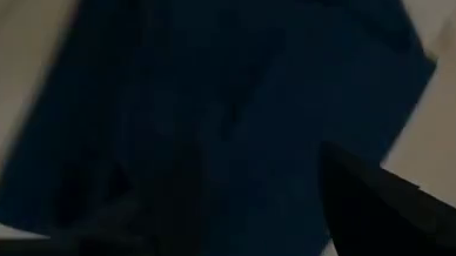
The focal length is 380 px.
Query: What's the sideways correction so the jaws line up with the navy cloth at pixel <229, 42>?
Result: 1.2cm left
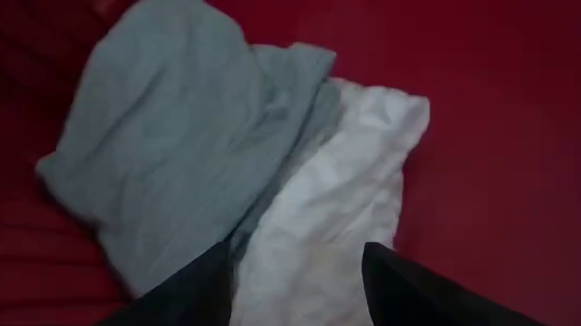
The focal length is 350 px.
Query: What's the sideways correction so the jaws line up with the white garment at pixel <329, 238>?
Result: 2.6cm right
